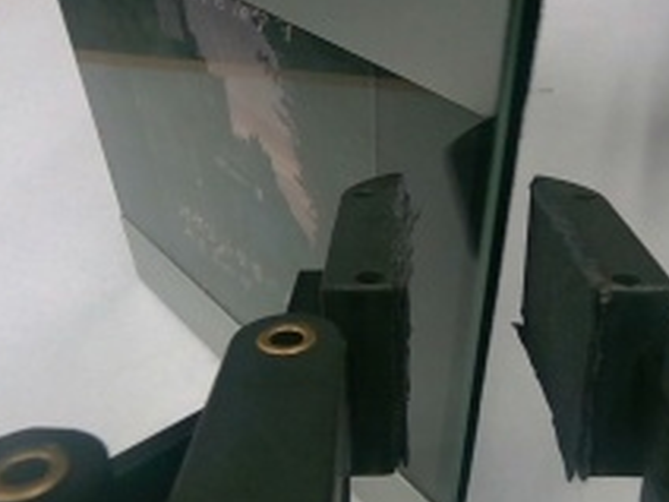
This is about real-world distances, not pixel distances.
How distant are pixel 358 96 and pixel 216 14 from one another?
0.054 m

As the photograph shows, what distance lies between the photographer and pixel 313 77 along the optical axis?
129mm

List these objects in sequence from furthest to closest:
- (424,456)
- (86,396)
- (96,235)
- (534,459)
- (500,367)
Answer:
(96,235) → (86,396) → (500,367) → (534,459) → (424,456)

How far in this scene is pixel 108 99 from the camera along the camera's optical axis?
22.0 cm

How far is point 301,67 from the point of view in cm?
13.4

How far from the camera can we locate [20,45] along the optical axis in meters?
0.415

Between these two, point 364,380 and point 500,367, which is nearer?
point 364,380

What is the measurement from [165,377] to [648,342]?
0.605 ft

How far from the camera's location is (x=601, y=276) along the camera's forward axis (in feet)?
0.260

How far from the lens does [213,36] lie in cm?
15.6

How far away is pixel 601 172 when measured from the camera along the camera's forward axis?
0.248 meters

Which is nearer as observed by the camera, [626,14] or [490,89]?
[490,89]

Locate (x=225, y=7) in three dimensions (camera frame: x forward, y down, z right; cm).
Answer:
(14.7, -5.0, -2.2)

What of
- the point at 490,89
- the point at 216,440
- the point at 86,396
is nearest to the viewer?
the point at 216,440

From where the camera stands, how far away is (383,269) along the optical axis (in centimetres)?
8.5

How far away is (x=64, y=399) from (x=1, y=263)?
0.265 feet

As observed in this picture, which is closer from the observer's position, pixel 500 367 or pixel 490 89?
pixel 490 89

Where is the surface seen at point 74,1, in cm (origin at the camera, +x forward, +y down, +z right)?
(20.8, -7.1, -7.3)

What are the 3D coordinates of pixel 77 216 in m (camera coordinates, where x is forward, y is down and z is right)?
(0.301, -0.014, -0.105)

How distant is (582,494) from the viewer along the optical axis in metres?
0.174

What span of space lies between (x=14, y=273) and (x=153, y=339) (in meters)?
0.077

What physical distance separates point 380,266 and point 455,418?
6.1cm
